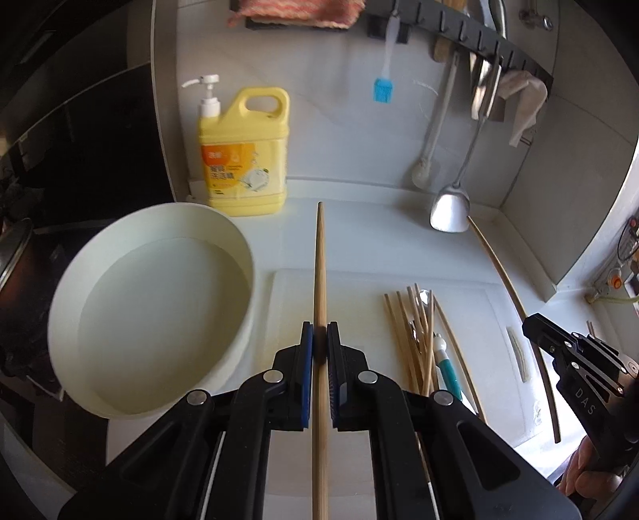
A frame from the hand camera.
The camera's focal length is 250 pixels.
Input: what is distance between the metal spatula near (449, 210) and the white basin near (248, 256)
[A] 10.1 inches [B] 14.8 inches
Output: B
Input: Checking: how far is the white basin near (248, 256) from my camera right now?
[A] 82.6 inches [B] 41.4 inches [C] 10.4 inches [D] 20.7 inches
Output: C
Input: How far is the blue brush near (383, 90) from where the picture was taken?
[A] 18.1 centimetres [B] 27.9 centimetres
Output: B
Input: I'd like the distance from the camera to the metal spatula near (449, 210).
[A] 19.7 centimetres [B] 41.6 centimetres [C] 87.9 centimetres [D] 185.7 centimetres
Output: B
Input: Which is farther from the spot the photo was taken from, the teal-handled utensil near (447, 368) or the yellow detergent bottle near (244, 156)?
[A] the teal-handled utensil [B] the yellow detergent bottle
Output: B
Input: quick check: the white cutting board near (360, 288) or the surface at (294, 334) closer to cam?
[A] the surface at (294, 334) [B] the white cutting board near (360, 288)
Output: A
